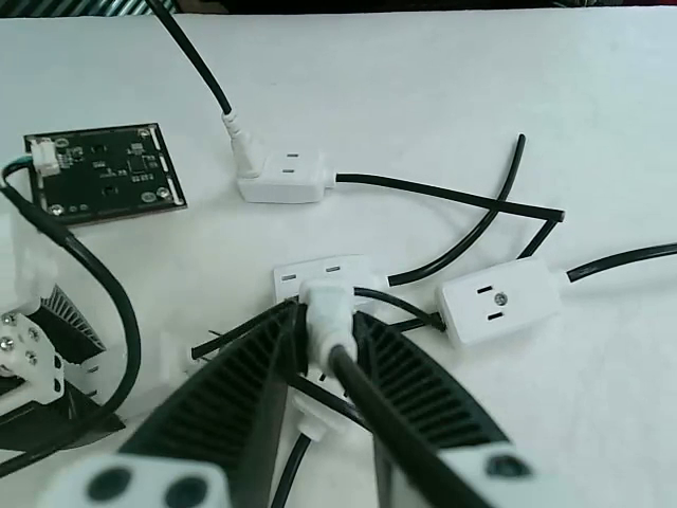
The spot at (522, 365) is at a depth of 0.214 m.
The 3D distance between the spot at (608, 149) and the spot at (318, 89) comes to 0.182 m.
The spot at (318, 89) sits 0.330 m from the camera.
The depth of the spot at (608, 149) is 0.264 m.
